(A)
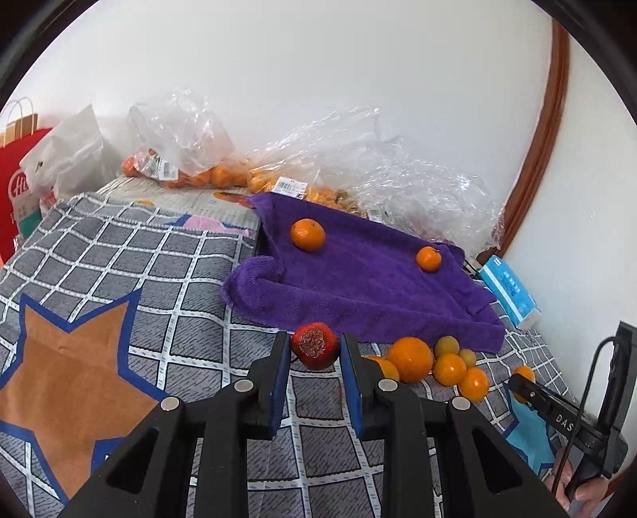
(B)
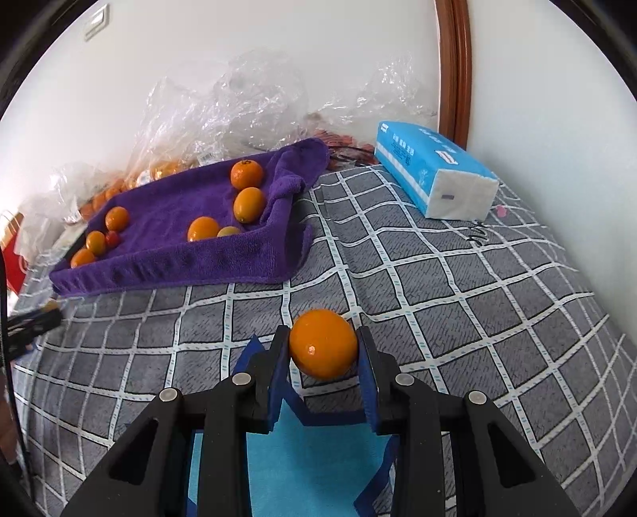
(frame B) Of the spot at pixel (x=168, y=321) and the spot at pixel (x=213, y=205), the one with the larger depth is the spot at pixel (x=213, y=205).
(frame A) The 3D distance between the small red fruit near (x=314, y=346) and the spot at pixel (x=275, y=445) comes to 6.7 cm.
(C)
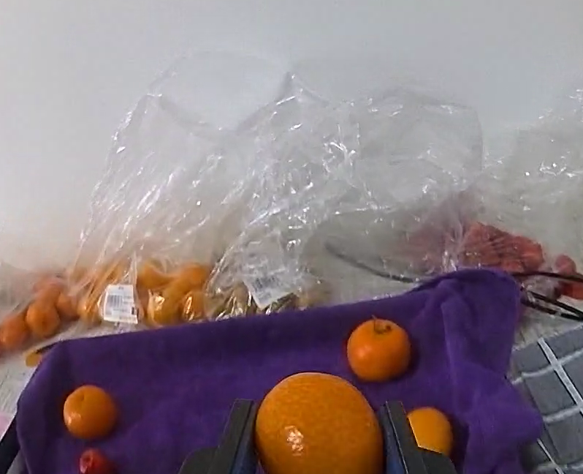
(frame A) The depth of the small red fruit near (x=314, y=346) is 10.9 cm.
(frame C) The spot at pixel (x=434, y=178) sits 29.9 cm from the camera.
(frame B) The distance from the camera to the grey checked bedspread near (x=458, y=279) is 16.1 cm.
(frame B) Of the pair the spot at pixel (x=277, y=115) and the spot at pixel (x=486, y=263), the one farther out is the spot at pixel (x=277, y=115).
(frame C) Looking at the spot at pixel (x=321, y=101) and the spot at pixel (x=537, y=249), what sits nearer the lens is the spot at pixel (x=537, y=249).
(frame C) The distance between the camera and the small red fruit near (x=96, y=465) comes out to 24.3 cm.
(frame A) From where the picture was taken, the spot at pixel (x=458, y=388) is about 19.5 cm away.
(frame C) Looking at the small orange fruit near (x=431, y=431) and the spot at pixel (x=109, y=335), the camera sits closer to the small orange fruit near (x=431, y=431).
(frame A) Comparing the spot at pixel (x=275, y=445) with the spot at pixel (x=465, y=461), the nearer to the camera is the spot at pixel (x=465, y=461).
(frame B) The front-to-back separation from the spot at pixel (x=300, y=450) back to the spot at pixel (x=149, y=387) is 2.3 cm.
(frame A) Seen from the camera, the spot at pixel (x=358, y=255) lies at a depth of 33.2 cm.
